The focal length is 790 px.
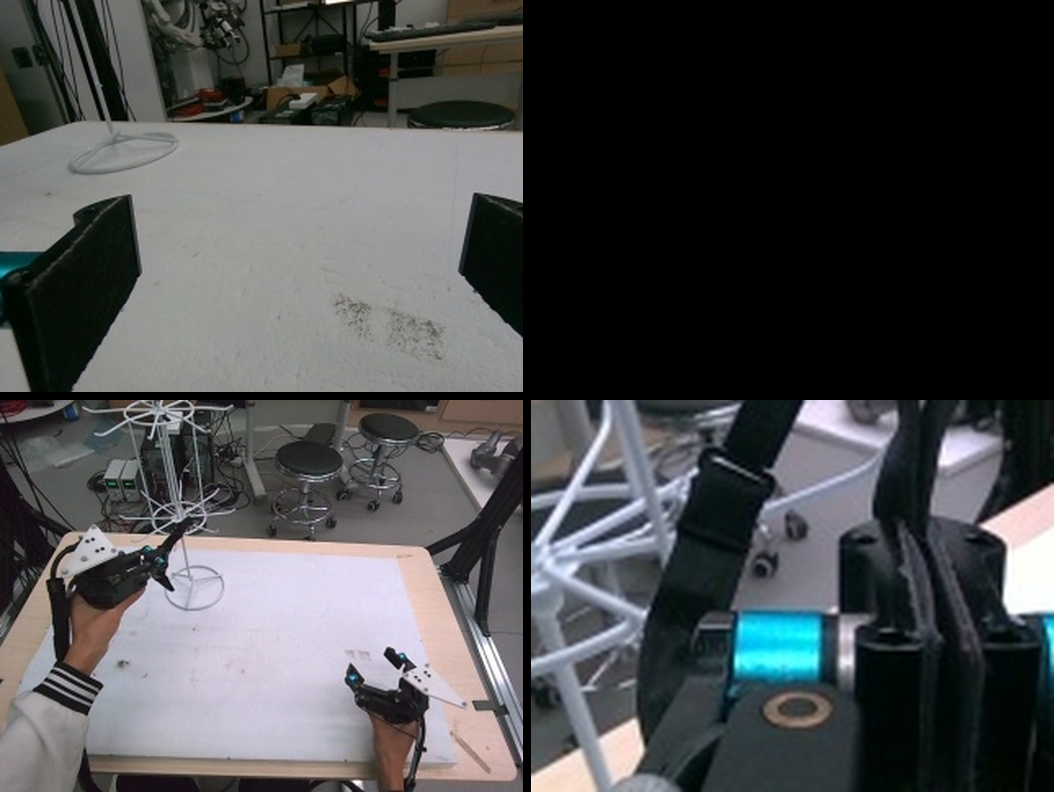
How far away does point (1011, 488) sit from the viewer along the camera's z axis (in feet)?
5.171

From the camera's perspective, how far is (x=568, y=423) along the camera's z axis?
6.230 feet

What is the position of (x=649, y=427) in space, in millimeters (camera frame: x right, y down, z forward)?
(-312, -373, 1734)

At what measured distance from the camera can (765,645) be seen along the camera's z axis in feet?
0.284

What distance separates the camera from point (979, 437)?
7.802ft

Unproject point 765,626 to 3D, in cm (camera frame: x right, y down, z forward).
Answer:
(-0.3, 0.3, 8.8)

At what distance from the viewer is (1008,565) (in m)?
0.575

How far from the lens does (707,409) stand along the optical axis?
5.505 ft

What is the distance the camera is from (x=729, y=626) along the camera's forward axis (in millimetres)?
89

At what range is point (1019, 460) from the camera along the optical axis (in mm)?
1547

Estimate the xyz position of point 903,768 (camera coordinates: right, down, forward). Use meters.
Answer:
(0.012, 0.018, 0.082)

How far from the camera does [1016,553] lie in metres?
0.587
